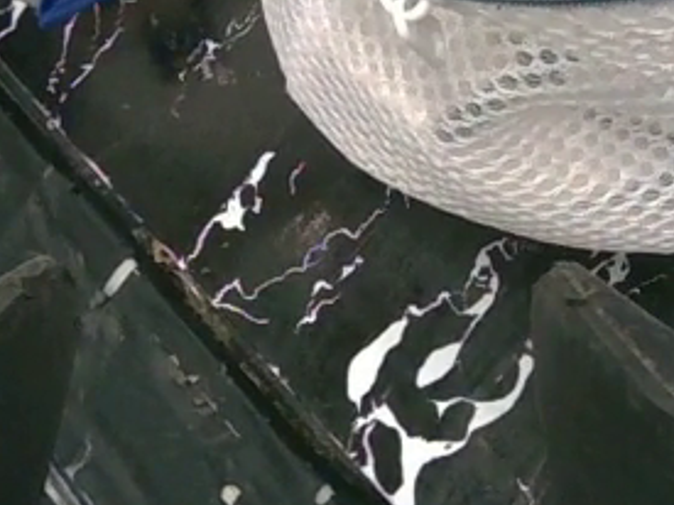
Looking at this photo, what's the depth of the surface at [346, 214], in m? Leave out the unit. 0.298
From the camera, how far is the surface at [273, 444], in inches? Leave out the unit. 11.9
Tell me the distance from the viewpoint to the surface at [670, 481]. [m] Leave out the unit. 0.091
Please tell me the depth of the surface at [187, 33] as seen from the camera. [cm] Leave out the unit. 33.4
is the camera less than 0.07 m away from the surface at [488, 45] No
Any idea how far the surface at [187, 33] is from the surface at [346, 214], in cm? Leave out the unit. 8.5
